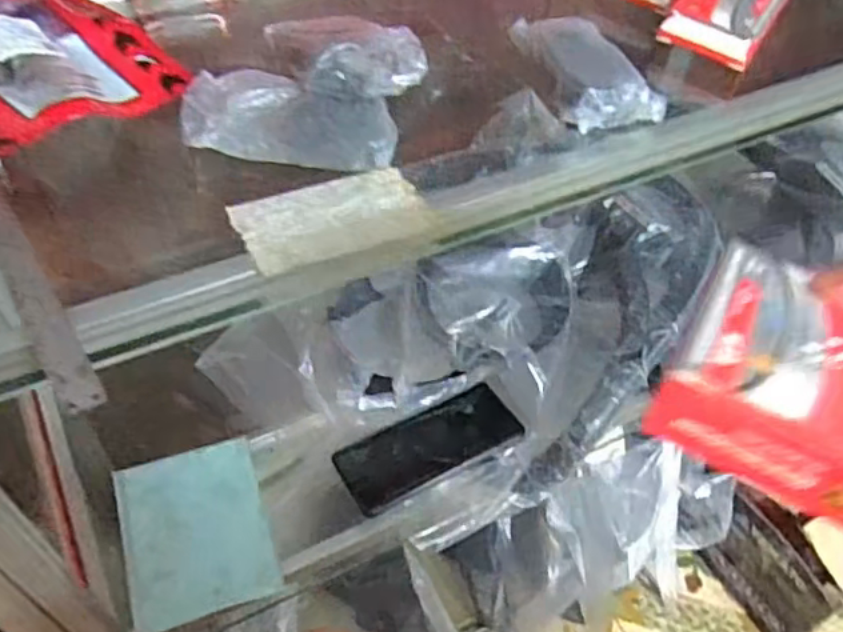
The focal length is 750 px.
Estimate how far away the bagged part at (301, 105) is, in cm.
38.2
